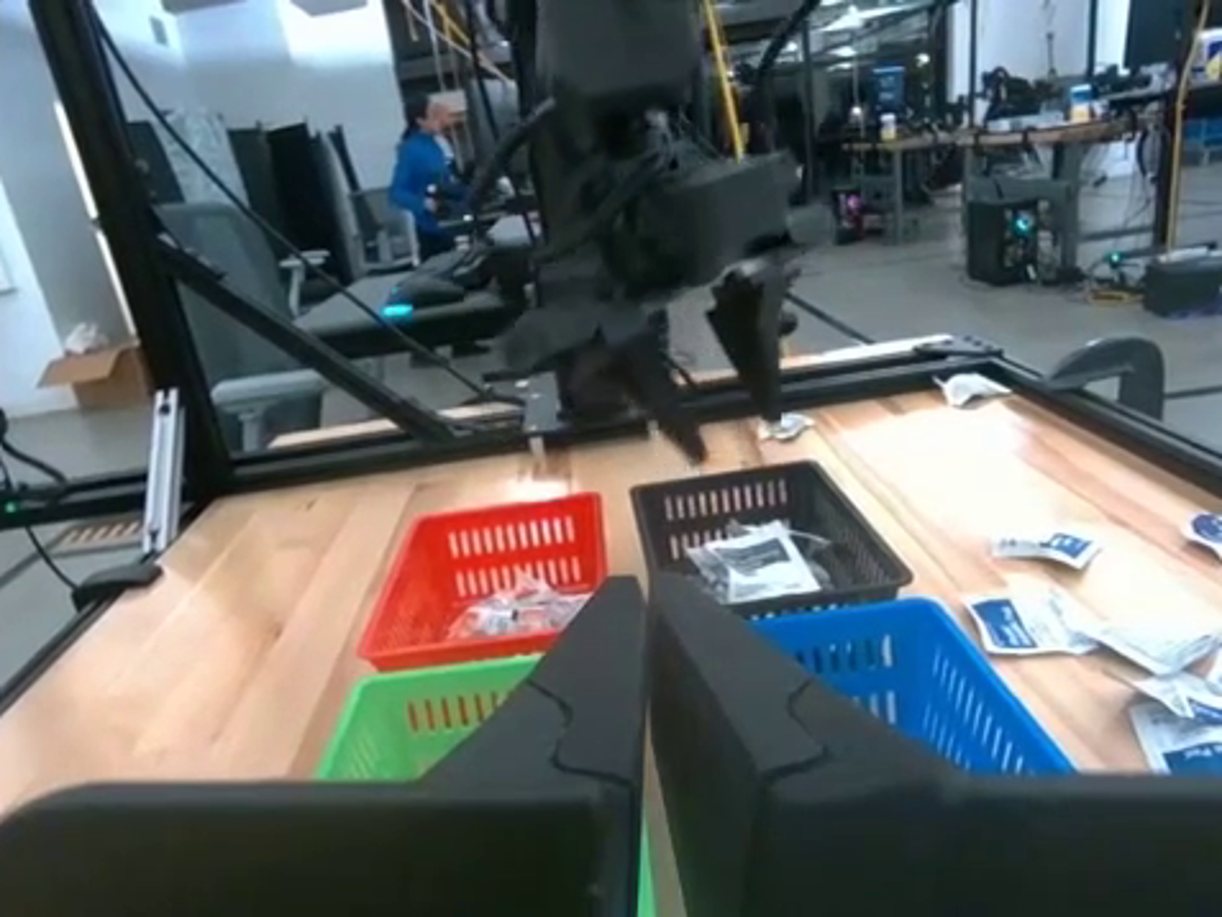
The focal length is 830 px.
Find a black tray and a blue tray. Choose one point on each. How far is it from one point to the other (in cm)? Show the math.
Black tray: at (687, 511), depth: about 48.8 cm
Blue tray: at (892, 654), depth: about 33.1 cm
Gap in the image plane: about 7.8 cm
Depth gap = 48.8 - 33.1 = 15.7 cm
Straight-line distance = sqrt(gap in the image plane^2 + depth gap^2) = sqrt(7.8^2 + 15.7^2) = 17.5 cm
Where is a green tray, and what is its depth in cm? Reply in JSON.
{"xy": [418, 708], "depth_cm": 34.0}
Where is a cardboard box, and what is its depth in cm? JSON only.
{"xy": [106, 375], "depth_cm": 469.1}
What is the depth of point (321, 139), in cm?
450.6
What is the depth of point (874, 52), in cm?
448.7
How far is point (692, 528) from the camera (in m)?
0.479
